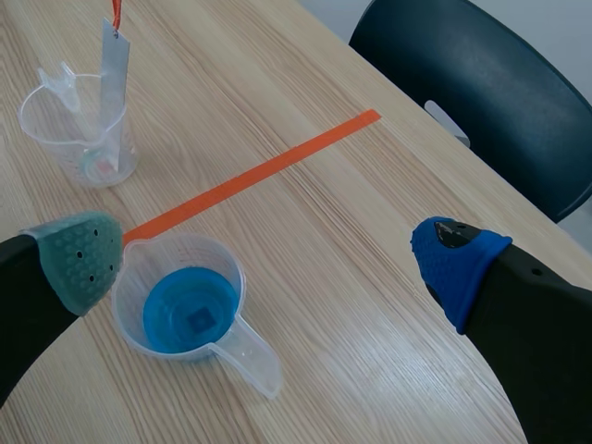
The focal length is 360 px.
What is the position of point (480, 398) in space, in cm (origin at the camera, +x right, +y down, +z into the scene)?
(16.5, 16.5, 33.0)

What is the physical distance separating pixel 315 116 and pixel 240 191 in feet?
0.510

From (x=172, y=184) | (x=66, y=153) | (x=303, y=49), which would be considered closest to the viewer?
(x=66, y=153)

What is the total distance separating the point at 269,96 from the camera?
0.493 metres

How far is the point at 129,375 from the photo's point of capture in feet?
1.013

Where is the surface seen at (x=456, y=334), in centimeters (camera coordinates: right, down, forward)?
(15.4, 11.4, 35.8)

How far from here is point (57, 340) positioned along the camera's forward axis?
1.034 feet

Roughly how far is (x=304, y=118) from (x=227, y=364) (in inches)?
12.38

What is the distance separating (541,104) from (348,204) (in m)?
0.294

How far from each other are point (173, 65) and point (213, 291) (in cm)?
34.2

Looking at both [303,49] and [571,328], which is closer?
[571,328]

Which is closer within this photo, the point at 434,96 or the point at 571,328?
the point at 571,328

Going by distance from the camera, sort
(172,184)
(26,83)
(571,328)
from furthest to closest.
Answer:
(26,83) → (172,184) → (571,328)

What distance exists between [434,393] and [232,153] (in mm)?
334

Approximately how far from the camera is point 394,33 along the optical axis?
0.572m

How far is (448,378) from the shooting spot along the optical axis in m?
0.336

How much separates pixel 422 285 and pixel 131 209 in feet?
1.049

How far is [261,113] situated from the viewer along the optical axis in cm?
47.5

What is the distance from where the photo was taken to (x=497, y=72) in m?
0.500

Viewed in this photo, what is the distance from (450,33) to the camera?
0.528m

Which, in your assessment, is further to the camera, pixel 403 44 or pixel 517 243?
pixel 403 44

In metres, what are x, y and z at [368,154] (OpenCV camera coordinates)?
(0.085, -0.084, 0.460)

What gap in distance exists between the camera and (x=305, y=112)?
485mm
